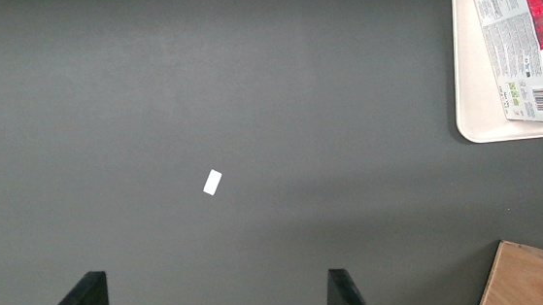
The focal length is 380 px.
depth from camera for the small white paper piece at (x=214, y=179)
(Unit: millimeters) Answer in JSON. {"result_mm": 564}
